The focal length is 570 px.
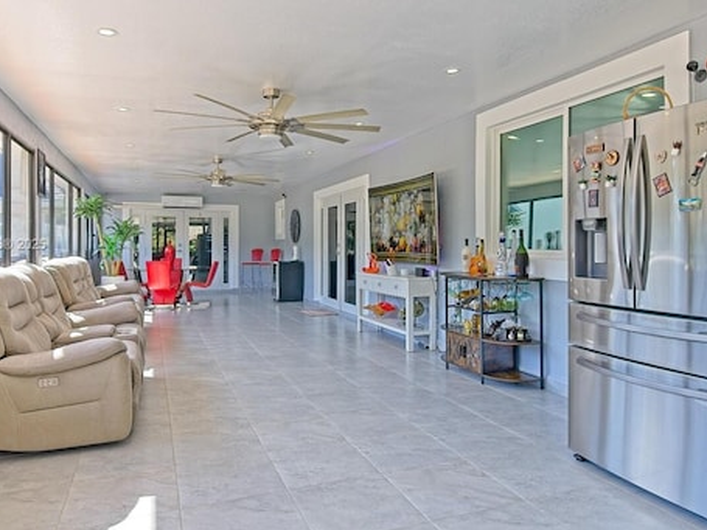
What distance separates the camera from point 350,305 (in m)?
9.03

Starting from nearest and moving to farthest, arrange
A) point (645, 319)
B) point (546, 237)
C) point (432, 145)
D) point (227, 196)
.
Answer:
point (645, 319), point (546, 237), point (432, 145), point (227, 196)

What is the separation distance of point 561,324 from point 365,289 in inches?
126

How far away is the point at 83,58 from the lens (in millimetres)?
3779

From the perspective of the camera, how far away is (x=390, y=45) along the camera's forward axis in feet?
11.8

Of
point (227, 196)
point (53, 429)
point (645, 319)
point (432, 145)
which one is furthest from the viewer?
point (227, 196)

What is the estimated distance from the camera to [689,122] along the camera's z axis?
7.86 feet

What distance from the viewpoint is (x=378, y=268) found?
284 inches

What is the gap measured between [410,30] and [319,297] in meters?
7.55

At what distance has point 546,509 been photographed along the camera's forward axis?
97.8 inches

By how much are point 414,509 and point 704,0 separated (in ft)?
9.55

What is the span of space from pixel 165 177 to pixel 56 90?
6020mm

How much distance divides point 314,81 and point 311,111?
3.05ft

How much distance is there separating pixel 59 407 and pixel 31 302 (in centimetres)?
118

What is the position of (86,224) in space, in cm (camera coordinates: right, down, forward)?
(-480, -73, 1018)

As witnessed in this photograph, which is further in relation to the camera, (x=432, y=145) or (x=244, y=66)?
(x=432, y=145)

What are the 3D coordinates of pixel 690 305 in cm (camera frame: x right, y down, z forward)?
(139, 17, 239)

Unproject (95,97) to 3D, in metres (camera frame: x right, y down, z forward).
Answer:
(-2.20, -1.43, 4.79)

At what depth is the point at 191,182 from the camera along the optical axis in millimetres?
11495

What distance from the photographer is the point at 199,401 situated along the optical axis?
4093 millimetres

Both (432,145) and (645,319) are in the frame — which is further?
(432,145)

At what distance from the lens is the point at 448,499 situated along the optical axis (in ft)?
8.40

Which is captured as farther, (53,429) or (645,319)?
(53,429)
